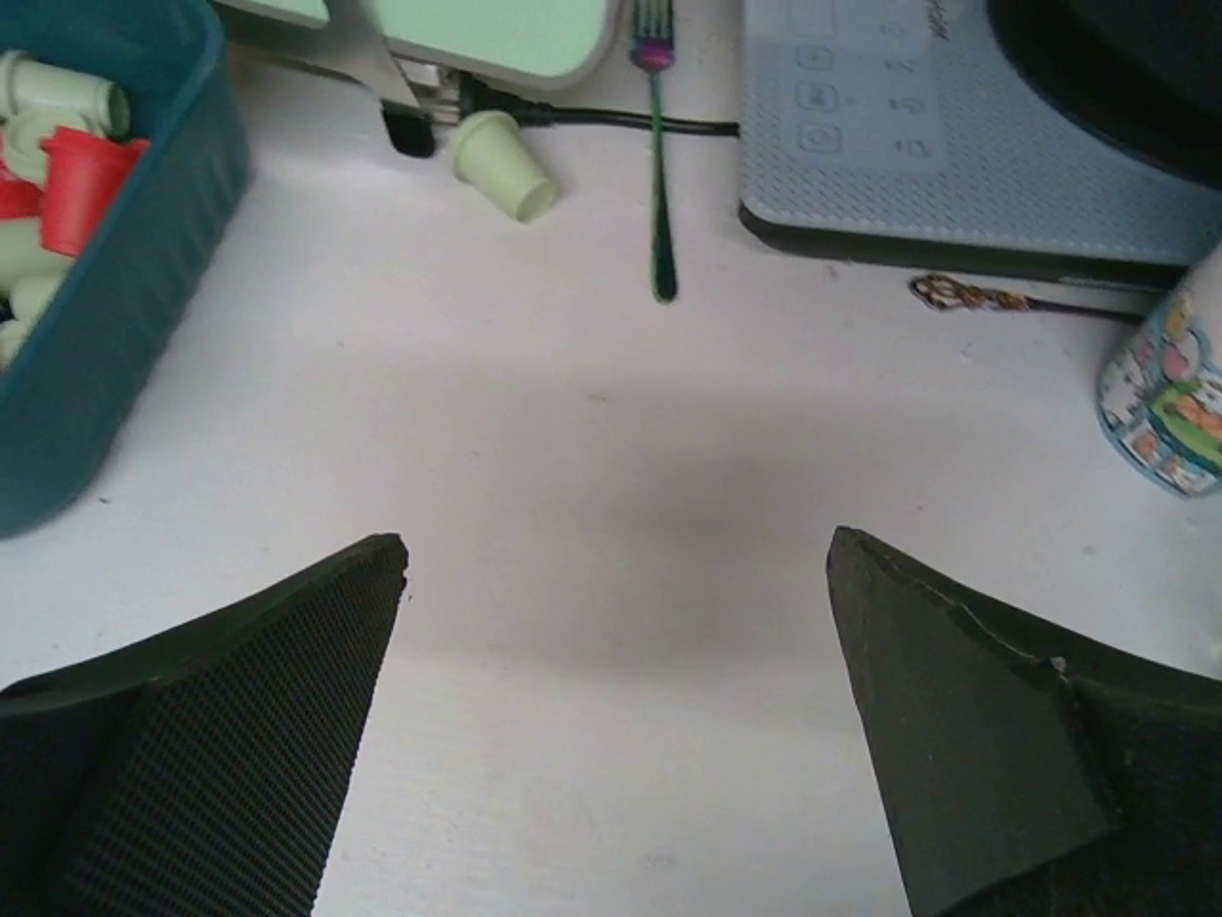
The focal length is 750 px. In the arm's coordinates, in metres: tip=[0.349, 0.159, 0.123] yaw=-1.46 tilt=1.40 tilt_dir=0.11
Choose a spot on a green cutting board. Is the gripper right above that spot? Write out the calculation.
Green cutting board: at (541, 42)
Spot straight below the gripper: (595, 689)
Offset right in the picture ≈ -0.024 m
Offset up in the picture ≈ 0.241 m
Picture right, in the arm's axes = (cos(yaw), sin(yaw)) = (cos(-1.46), sin(-1.46)) = (0.111, -0.994)
Picture up, in the arm's axes = (-sin(yaw), cos(yaw)) = (0.994, 0.111)
Move = offset right × picture right + offset up × picture up = -0.024 × (0.111, -0.994) + 0.241 × (0.994, 0.111) = (0.237, 0.051) m
New position = tip + move = (0.349, 0.159) + (0.237, 0.051) = (0.586, 0.210) m
Length of the move = √(0.237² + 0.051²) = 0.242 m
Lined up (within 0.02 m)? 0.242 ≥ 0.02, so no
